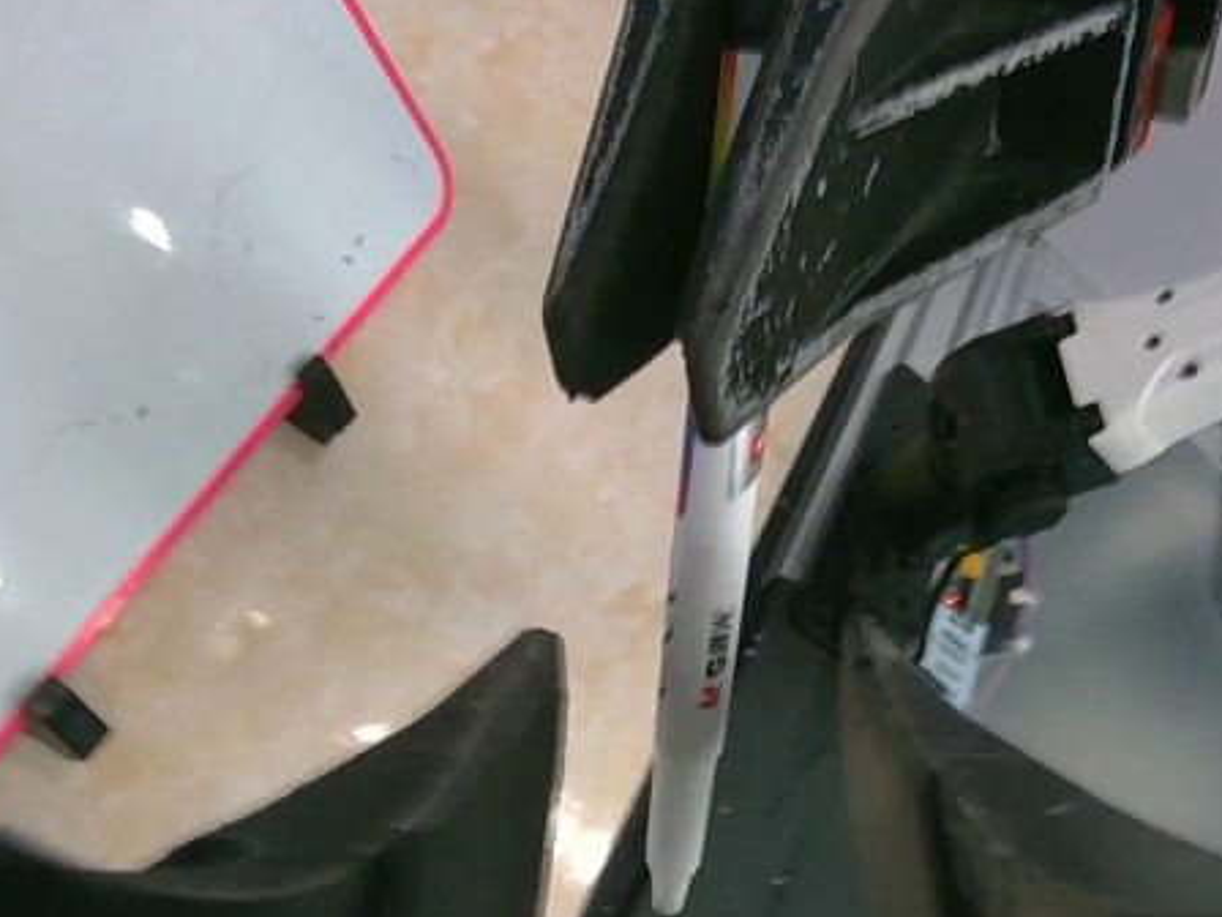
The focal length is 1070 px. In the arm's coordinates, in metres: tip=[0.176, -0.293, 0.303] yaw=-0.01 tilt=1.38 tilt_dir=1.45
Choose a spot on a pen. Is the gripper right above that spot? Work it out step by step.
Pen: pixel (707, 650)
Where the gripper would land: (694, 652)
Gap right in the picture ≈ -0.001 m
Gap up in the picture ≈ -0.002 m
Picture right, in the arm's axes = (cos(yaw), sin(yaw)) = (cos(-0.01), sin(-0.01)) = (1.000, -0.010)
Picture up, in the arm's axes = (-sin(yaw), cos(yaw)) = (0.010, 1.000)
Move = gap right × picture right + gap up × picture up = -0.001 × (1.000, -0.010) + (-0.002) × (0.010, 1.000) = (-0.001, -0.002) m
Target = tip + move = (0.176, -0.293) + (-0.001, -0.002) = (0.175, -0.295) m
Distance to move = √((-0.001)² + (-0.002)²) = 0.002 m
Lined up (within 0.02 m)? 0.002 < 0.02, so yes
